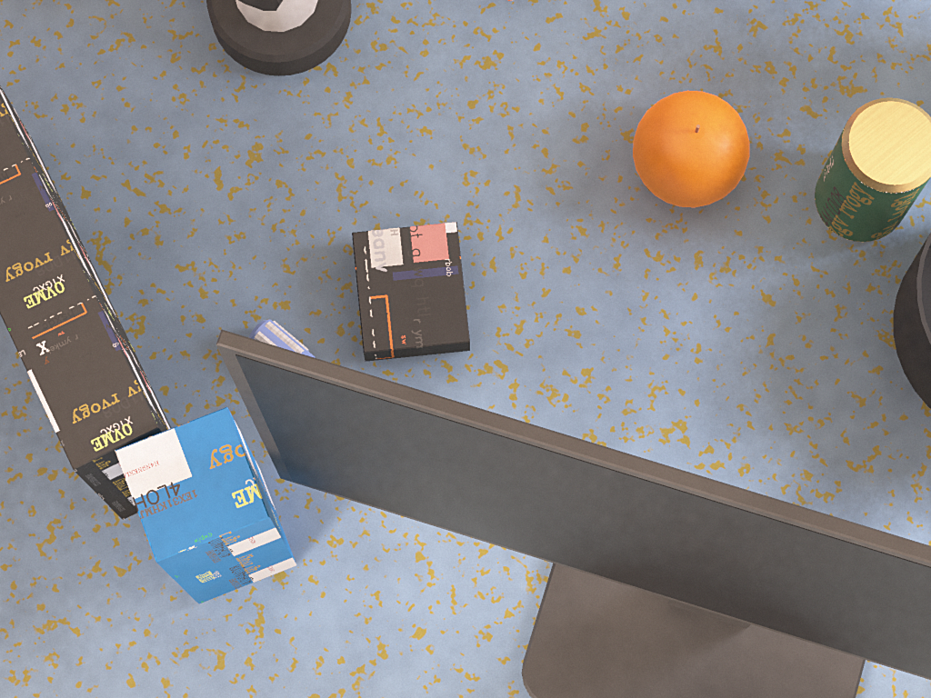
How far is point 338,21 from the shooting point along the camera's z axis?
152.0cm

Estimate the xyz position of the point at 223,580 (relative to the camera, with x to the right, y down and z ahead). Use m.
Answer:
(-0.159, 0.152, 1.403)

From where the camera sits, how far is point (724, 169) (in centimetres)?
146.2

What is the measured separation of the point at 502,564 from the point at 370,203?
27.6 centimetres

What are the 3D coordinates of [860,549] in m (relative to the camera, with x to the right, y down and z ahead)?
(0.188, 0.095, 1.013)

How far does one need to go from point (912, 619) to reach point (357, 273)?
0.50m

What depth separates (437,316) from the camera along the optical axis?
1476mm

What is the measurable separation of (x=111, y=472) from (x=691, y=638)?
1.333 ft

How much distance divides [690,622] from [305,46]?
485 millimetres

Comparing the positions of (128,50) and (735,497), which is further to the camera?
(128,50)

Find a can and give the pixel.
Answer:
(875,170)

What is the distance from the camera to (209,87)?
154.4 centimetres

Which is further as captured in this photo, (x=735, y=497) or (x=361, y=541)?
(x=361, y=541)

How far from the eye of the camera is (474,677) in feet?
4.74

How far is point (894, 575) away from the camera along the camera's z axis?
1.05m

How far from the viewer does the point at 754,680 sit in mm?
1433

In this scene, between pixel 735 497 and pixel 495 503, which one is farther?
pixel 495 503

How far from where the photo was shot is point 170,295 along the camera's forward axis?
59.33 inches
